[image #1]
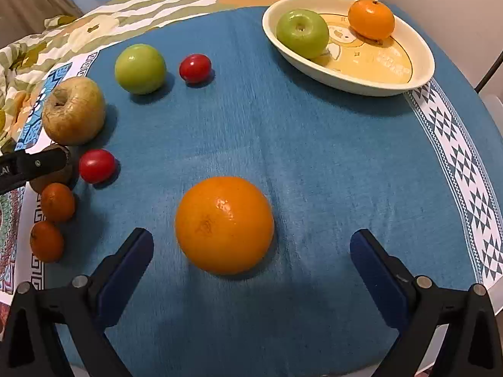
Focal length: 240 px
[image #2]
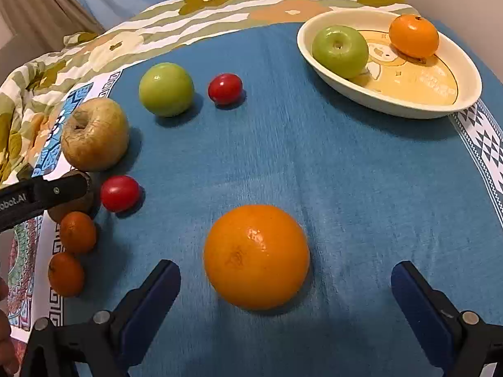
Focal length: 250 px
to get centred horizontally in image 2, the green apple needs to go right.
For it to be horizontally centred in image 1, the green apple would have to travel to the right.
